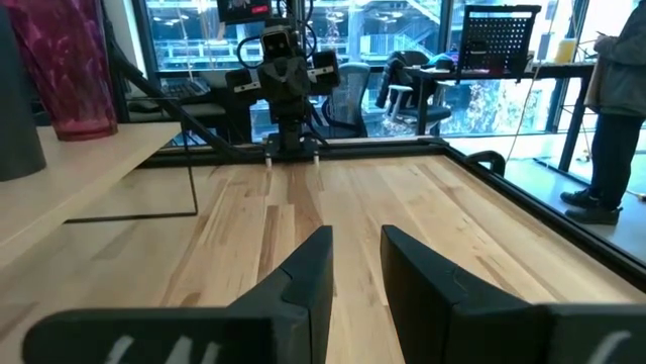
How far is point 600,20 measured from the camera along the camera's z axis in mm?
2758

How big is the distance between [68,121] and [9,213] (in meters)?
0.212

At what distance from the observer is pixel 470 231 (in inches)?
18.42

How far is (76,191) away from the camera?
0.781 ft

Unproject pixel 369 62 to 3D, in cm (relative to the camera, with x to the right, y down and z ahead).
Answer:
(44.7, -132.4, 358.0)

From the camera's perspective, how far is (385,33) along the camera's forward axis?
347.8 cm

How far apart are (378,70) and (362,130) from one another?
1027 mm

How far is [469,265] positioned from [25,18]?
1.784 ft

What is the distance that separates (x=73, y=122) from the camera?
37.3 cm

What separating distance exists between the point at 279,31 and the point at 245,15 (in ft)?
2.662

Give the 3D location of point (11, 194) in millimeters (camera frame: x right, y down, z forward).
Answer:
(-229, 8, 235)

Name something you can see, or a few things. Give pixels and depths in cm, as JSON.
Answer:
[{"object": "red-pink cup", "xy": [75, 70], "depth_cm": 35.9}]

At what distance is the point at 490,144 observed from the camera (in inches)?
147.10

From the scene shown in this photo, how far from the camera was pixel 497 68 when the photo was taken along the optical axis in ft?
7.625

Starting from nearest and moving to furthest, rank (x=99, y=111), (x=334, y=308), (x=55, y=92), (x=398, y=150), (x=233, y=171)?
1. (x=334, y=308)
2. (x=55, y=92)
3. (x=99, y=111)
4. (x=233, y=171)
5. (x=398, y=150)

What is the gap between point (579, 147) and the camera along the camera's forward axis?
319.3 centimetres

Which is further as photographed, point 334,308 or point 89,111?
point 89,111

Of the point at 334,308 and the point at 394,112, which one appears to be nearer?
the point at 334,308
